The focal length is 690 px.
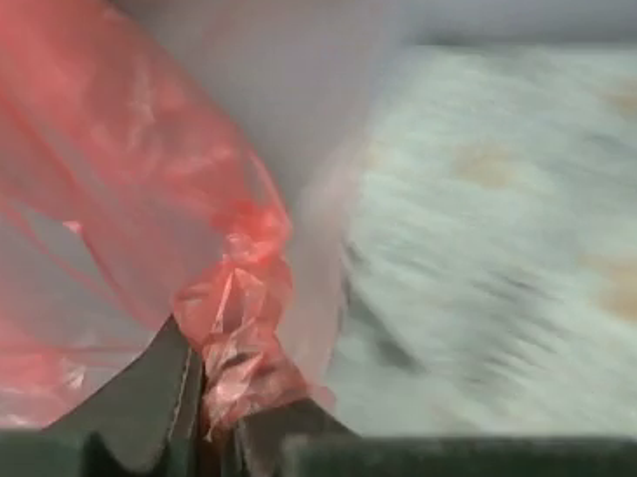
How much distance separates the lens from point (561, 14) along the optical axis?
975mm

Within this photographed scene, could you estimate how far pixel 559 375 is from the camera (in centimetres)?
62.4

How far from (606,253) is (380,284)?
0.731 feet

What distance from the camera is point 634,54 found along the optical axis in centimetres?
87.1

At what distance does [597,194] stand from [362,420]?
0.336m

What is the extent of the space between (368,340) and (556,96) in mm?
392

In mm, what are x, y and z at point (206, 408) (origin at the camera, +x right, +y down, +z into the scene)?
(-15, 22, 87)

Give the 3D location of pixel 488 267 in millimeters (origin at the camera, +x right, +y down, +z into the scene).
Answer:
(171, 29, 734)

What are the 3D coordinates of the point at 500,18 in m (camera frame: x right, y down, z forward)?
(0.260, -0.320, 1.034)

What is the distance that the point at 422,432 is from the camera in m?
0.629

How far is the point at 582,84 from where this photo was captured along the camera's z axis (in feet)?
2.855

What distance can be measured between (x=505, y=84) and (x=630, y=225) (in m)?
0.300

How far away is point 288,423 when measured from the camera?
81 millimetres

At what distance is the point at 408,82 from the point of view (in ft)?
3.349

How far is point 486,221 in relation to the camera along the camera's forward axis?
0.778 meters

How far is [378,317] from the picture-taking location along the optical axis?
2.436 ft

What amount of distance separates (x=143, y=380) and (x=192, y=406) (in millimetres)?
11

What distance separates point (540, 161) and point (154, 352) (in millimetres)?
760
